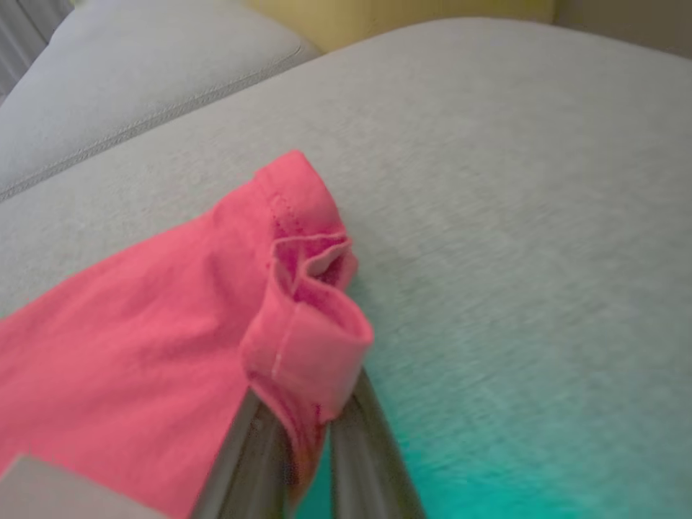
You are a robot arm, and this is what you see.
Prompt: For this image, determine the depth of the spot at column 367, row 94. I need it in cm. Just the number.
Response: 22.8

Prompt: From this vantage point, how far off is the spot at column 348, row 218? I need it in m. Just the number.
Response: 0.147

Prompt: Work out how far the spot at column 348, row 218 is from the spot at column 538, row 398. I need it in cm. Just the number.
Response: 9.0

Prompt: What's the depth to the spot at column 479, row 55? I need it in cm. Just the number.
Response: 24.7

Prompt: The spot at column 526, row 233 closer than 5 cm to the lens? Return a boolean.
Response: false

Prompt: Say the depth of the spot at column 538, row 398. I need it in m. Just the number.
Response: 0.093

